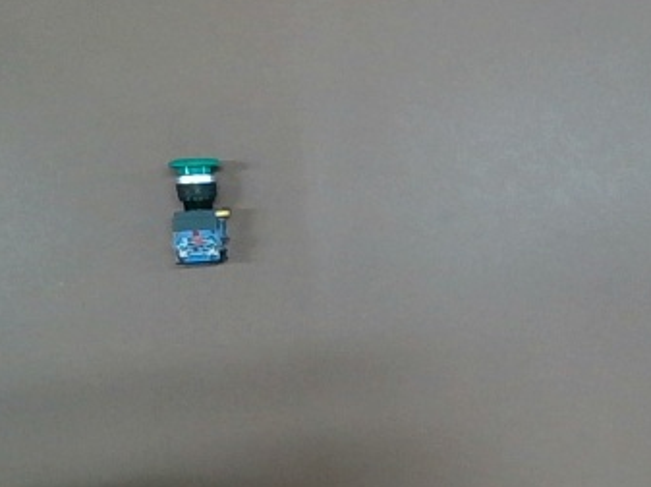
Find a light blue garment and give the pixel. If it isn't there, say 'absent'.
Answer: absent
Let me know the depth of the spot at pixel (530, 329). Measure in millimeters.
Answer: 571 millimeters
the depth at the spot at pixel (209, 294)? Measure in millimeters.
Answer: 605 millimeters
How much distance separates the camera from the green-capped button at (198, 215)? Measure in millimeters. If it isn't there, say 'absent'.
Answer: 574 millimeters
